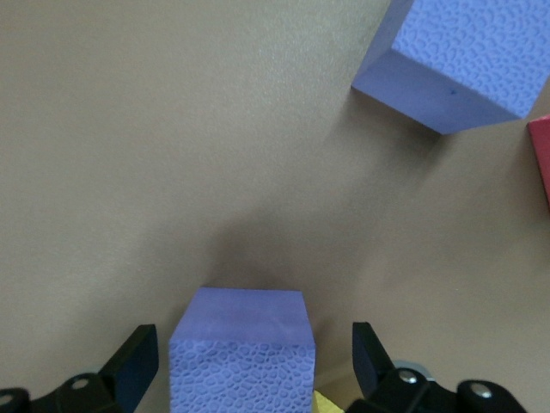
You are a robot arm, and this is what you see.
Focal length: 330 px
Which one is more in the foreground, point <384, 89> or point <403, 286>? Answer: point <384, 89>
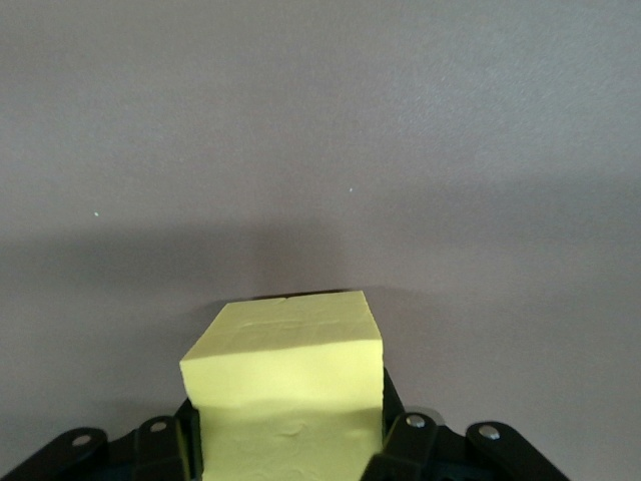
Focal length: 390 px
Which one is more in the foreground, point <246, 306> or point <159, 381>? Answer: point <246, 306>
